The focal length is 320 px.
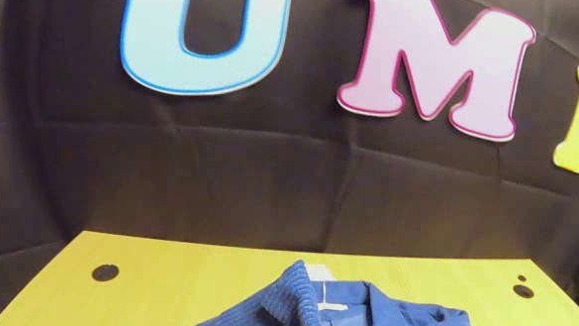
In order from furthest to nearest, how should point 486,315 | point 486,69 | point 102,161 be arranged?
point 102,161 > point 486,69 > point 486,315

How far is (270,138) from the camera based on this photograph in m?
0.561

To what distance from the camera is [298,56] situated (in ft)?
1.679

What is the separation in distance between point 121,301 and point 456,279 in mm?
648

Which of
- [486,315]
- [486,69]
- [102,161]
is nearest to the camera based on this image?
[486,315]

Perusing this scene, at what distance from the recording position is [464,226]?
60.7 cm

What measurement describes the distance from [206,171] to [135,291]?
281 millimetres

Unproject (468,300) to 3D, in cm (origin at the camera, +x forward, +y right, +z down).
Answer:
(47.2, 33.9, 28.0)

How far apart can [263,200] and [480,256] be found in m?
0.539

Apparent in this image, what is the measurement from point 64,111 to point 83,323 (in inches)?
18.41

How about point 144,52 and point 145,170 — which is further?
point 145,170

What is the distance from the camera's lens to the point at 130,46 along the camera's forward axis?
0.500 m

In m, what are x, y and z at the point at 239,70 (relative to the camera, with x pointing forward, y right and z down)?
(0.521, -0.087, -0.182)

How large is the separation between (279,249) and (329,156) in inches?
9.89

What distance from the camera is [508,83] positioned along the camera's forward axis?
0.490 meters

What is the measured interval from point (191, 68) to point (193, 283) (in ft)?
1.403

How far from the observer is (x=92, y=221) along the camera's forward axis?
636 mm

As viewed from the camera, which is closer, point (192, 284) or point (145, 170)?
point (192, 284)

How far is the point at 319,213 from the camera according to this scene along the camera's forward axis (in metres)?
0.611

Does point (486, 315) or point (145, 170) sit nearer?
point (486, 315)

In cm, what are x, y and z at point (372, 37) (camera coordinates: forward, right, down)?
(48.9, 13.3, -24.8)

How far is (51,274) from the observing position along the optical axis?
1.515ft

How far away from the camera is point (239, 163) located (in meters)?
0.579
